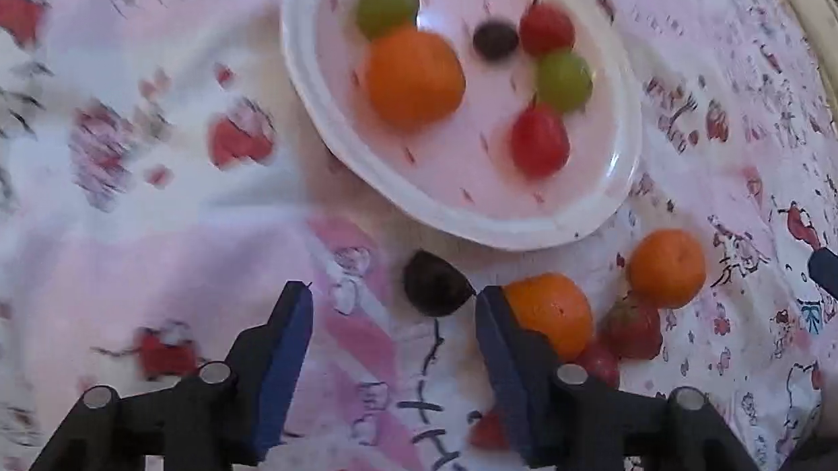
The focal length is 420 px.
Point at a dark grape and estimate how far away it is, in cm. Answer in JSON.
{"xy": [434, 291], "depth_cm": 14.7}
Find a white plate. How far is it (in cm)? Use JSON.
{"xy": [296, 60], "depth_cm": 14.7}
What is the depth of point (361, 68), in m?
0.182
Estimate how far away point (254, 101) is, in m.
0.158
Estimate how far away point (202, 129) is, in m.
0.149
